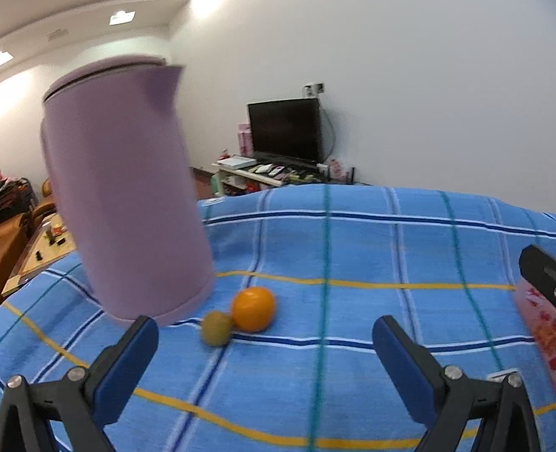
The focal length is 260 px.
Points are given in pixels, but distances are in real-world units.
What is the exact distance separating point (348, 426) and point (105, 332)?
22.5cm

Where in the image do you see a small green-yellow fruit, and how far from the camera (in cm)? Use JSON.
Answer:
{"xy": [216, 327], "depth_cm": 18.1}

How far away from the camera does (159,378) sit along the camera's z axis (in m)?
0.151

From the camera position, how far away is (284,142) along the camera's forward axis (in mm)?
1860

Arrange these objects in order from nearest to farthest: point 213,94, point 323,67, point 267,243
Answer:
point 267,243 < point 323,67 < point 213,94

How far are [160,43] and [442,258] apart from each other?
15.696 feet

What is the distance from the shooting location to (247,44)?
1946mm

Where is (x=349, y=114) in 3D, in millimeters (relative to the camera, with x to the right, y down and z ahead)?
(457, -711, 1490)

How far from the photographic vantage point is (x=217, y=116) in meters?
2.783

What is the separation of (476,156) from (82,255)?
144.2cm

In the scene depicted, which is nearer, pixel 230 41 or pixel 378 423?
pixel 378 423

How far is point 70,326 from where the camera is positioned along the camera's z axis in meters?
0.186

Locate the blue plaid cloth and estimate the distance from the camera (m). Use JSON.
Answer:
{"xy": [356, 252], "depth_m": 0.261}

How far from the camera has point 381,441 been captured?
10.4 centimetres

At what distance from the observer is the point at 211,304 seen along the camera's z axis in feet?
0.754

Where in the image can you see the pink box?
(542, 332)

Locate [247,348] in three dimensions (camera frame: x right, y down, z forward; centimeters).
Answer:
(-2.3, 9.4, 18.3)

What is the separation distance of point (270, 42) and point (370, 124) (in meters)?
1.138

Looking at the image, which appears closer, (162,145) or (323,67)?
(162,145)

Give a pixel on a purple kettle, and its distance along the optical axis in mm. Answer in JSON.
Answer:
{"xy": [125, 193], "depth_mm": 163}

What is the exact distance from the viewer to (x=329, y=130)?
1664mm
